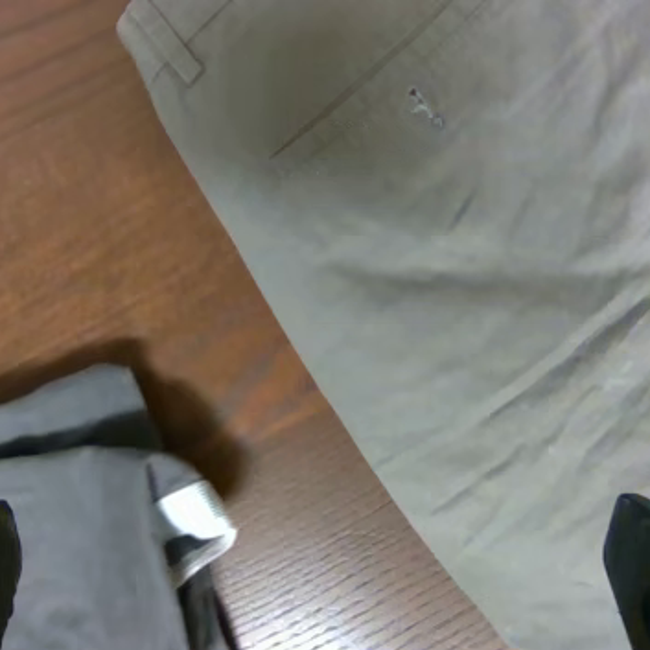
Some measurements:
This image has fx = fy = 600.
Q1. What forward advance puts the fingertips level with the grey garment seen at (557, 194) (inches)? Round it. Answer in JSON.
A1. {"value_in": 7}

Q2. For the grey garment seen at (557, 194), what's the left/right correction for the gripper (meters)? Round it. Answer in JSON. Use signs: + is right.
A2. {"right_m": 0.10}

